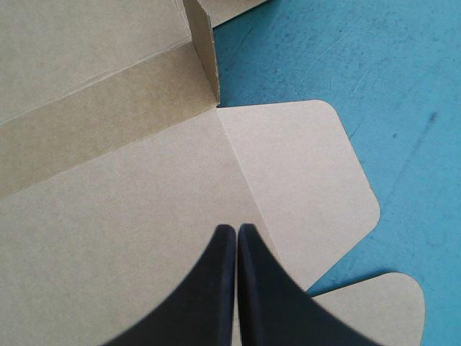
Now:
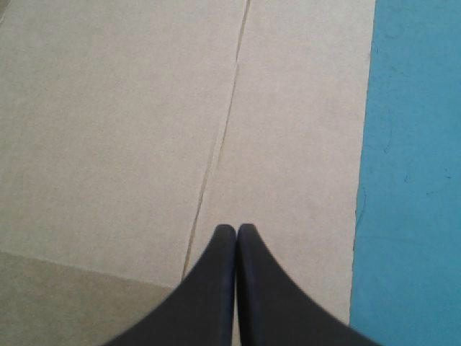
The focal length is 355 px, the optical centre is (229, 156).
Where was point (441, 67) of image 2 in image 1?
out of view
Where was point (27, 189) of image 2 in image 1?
[104, 298]
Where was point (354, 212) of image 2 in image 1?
out of view
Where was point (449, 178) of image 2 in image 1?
out of view
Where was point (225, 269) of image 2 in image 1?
on the gripper
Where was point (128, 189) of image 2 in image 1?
hidden
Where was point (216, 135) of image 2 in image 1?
hidden
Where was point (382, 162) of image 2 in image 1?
out of view
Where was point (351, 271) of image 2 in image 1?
out of view
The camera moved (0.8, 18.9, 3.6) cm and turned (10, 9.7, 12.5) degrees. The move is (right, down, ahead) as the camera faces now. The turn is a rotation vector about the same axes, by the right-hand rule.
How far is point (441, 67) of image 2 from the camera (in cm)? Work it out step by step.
In image 1: out of view, so can't triangulate
Estimated depth ≈ 27.0 cm
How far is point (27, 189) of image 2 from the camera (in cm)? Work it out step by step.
In image 1: (104, 298)
Lens distortion: small
Corrected for the turn = (104, 298) rotated by (-10, -9.7, -12.5) degrees = (63, 427)
Parallax in y = 427 - 189 = 238 px
Pixels from centre = 427 - 156 = 271 px
Depth = (focal length · move down - pixels from centre · move ahead) / parallax = (355 · 18.9 - 271 · 3.6) / 238 = (6709.5 - 975.6) / 238 = 5733.9 / 238 = 24.1 cm
